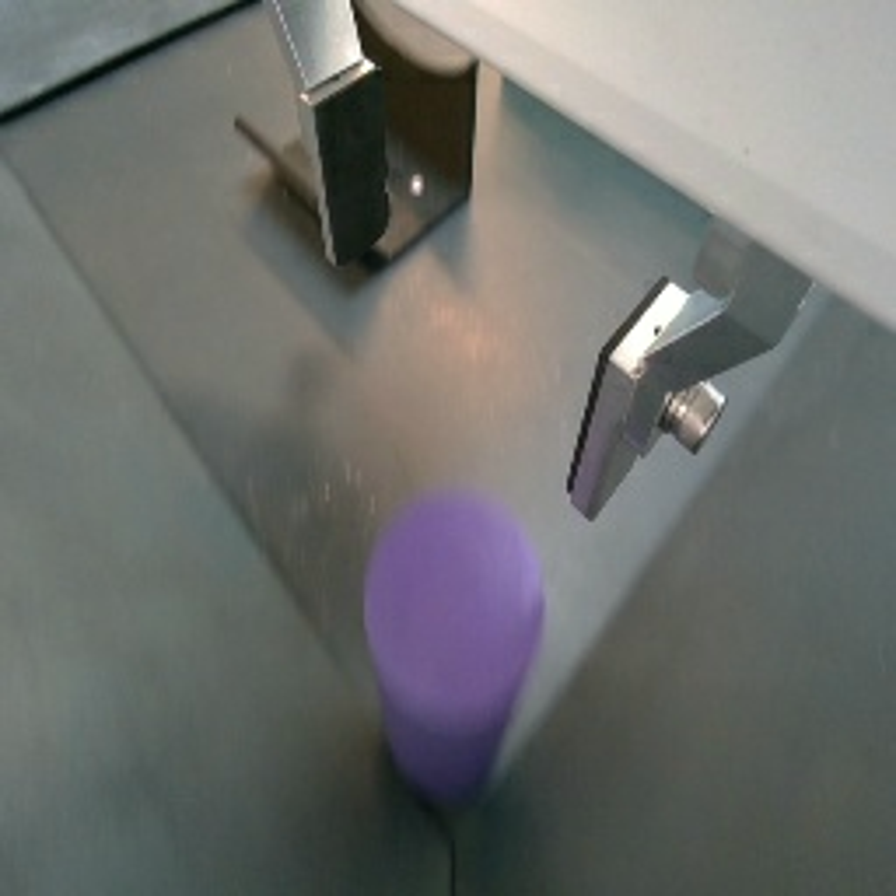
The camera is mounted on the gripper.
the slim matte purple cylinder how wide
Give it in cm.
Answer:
Approximately 4.3 cm.
